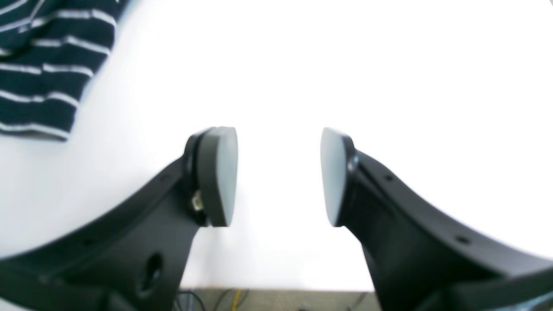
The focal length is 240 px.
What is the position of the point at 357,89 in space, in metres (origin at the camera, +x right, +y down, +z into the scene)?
(0.076, -0.063, 0.221)

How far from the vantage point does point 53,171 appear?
0.17 m

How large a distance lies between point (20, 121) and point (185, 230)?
0.611ft

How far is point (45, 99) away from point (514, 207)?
0.40 m

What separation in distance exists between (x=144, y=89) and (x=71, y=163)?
3.03 inches

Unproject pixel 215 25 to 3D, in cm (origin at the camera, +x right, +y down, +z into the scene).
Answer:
(-5.7, -12.1, 21.9)

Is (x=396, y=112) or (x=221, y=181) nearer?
(x=221, y=181)

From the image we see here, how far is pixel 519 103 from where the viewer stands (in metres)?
0.24

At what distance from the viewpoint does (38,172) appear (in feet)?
0.55

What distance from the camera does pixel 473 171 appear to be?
0.21m

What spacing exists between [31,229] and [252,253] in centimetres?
15.0

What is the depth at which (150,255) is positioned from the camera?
65 millimetres

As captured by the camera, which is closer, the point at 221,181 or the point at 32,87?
the point at 221,181

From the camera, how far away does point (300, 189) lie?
0.19 meters

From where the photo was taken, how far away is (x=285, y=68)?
216 mm

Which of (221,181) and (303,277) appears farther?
(303,277)

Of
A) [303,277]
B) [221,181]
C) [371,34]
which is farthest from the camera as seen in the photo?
[371,34]

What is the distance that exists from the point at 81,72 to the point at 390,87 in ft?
0.88

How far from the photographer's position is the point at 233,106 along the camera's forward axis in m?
0.20

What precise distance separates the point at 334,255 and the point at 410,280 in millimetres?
120

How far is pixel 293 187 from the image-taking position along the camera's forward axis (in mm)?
186

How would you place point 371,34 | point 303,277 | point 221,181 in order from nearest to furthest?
point 221,181, point 303,277, point 371,34

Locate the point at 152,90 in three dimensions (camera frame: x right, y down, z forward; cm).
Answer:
(-10.3, -5.4, 19.4)
